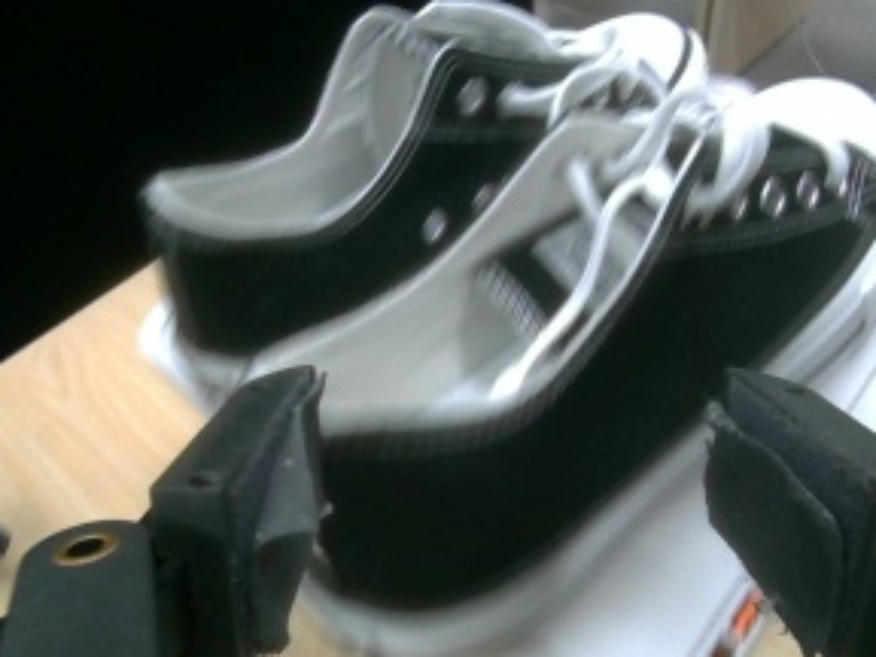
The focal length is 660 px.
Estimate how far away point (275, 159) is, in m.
0.222
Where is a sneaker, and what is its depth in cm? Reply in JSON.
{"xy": [293, 232], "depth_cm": 18.9}
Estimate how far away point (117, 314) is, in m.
0.546
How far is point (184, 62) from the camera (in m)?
0.901
